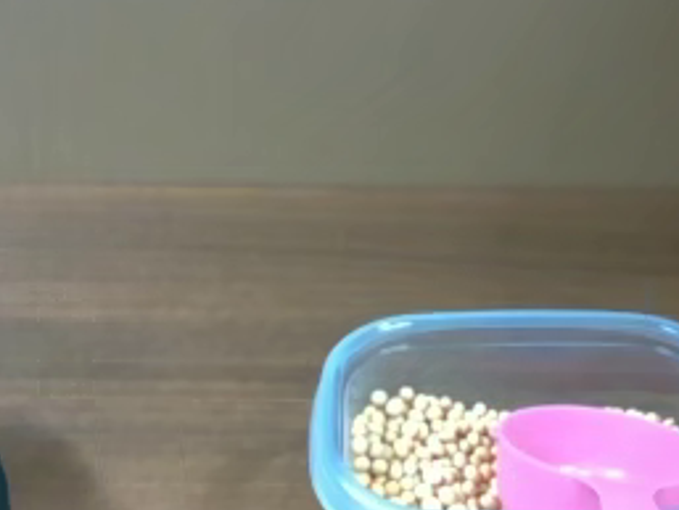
Is the spot at pixel x=645, y=421 more distant from the camera than 40 cm?
=> No.
At what distance from the camera does the spot at pixel x=88, y=442 appear in centimeters? No need to be exact.
=> 39
Which is the far one, the spot at pixel x=606, y=339 or the spot at pixel x=392, y=159?
=> spot at pixel x=392, y=159
How far would I have to move to get from the spot at pixel x=202, y=9 to the spot at pixel x=474, y=268 in a straight line in centimeters? No need to be exact.
=> 25
What's the camera depth reading for the spot at pixel x=474, y=268 in centimeters? No need to be exact.
=> 53
